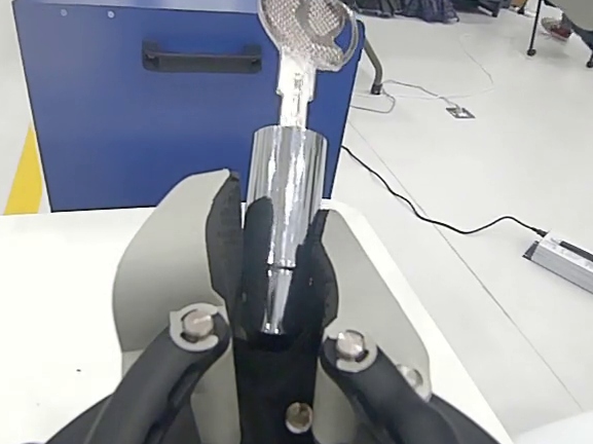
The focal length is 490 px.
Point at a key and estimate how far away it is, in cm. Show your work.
Pixel: (302, 15)
Edge pixels: (274, 43), (356, 27)
Size in pixels = sqrt((356 - 274)^2 + (43 - 27)^2) = 84 px
Physical size ≈ 2.4 cm
Distance = focal length * physical size / size in pixels = 490 * 2.4 / 84 = 14.0 cm
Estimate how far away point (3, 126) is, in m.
1.89
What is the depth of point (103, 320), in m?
0.46
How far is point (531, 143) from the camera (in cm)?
237.8
